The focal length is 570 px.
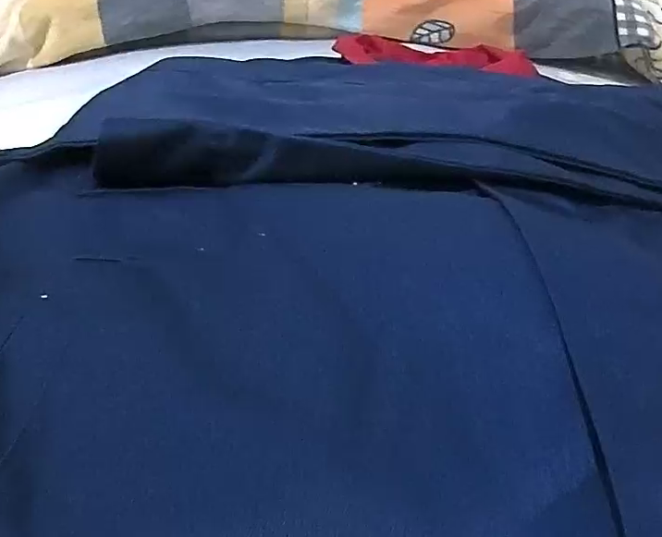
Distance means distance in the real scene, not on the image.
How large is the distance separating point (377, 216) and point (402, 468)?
106 mm

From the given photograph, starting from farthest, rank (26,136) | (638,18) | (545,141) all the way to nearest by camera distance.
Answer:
(638,18)
(26,136)
(545,141)

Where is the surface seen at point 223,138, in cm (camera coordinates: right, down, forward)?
(-4.4, -5.7, 23.8)

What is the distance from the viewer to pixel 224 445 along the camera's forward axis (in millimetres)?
120

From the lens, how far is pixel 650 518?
107mm

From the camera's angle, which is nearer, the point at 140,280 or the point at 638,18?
the point at 140,280

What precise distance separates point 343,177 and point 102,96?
0.654 feet

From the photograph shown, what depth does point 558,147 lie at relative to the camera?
266mm

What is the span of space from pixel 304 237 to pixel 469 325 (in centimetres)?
6.6

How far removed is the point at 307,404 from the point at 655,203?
21.6cm

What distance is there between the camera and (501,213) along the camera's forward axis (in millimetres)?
213

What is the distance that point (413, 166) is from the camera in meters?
0.24

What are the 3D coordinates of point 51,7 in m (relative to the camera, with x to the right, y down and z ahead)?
(-0.342, -0.363, 0.630)

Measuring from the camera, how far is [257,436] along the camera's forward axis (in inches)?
4.83

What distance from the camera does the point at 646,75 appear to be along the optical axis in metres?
0.62

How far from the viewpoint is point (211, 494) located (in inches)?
4.30

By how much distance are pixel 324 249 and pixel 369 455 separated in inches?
3.29

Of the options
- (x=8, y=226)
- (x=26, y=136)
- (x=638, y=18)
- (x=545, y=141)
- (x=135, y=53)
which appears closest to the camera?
(x=8, y=226)

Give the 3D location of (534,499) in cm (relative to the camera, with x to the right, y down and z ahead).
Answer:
(4.7, 4.9, 11.5)

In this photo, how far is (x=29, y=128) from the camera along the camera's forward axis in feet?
1.39

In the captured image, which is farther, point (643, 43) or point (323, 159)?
point (643, 43)

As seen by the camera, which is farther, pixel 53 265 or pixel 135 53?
pixel 135 53

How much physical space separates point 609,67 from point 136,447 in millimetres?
730
